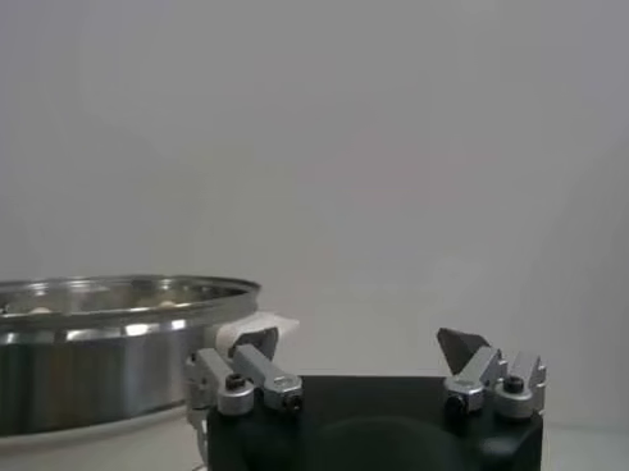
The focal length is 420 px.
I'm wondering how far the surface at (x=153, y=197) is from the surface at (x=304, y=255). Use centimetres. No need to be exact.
Approximately 30 centimetres.
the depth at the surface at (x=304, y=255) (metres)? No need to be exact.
The surface at (x=304, y=255) sits about 0.66 metres away.
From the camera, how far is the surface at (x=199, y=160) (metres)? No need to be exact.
Looks like 0.72 metres.
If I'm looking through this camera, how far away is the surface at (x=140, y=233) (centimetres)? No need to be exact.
Roughly 76 centimetres from the viewpoint.
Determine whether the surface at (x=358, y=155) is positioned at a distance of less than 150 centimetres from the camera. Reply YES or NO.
YES
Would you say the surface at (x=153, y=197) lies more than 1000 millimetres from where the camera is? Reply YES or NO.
NO
